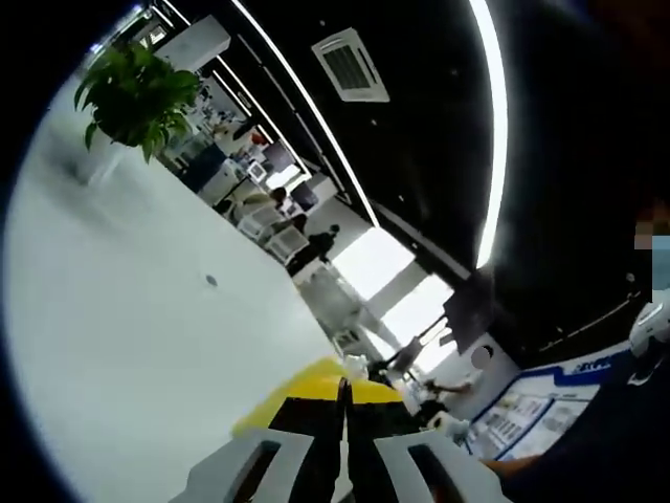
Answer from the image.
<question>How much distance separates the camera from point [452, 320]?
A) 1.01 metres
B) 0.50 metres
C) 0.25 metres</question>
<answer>A) 1.01 metres</answer>
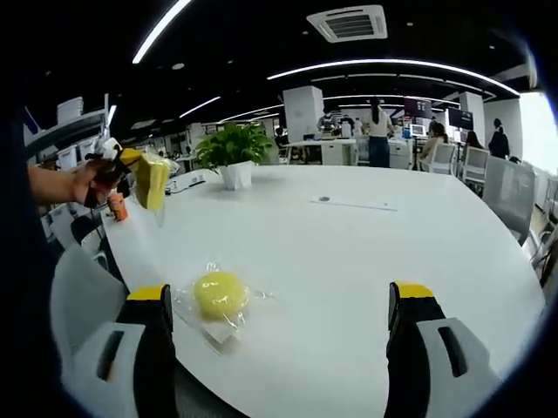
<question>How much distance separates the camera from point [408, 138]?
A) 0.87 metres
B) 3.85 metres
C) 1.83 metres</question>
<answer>B) 3.85 metres</answer>
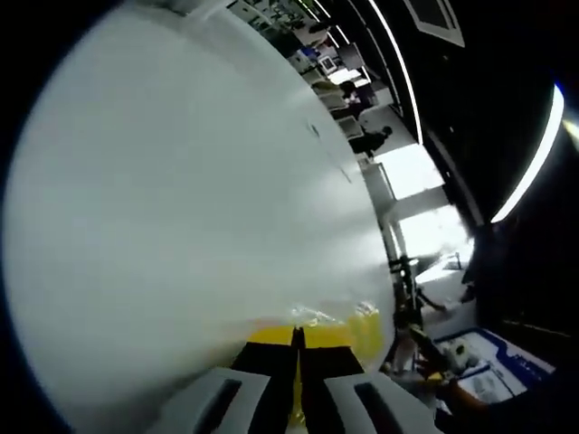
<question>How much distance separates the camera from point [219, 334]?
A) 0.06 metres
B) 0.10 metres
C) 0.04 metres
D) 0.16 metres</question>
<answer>B) 0.10 metres</answer>
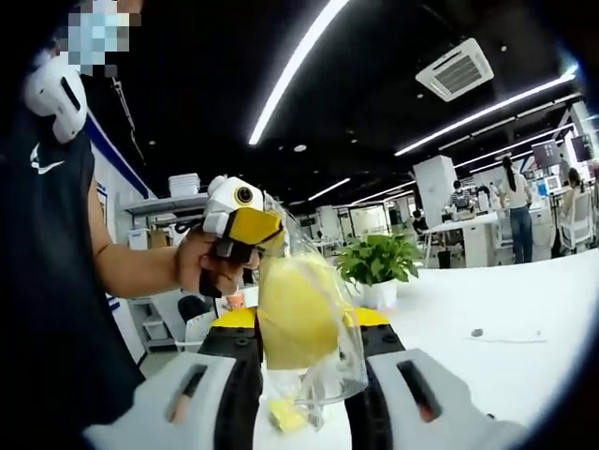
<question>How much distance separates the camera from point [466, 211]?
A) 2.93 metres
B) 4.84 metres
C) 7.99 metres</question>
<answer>A) 2.93 metres</answer>
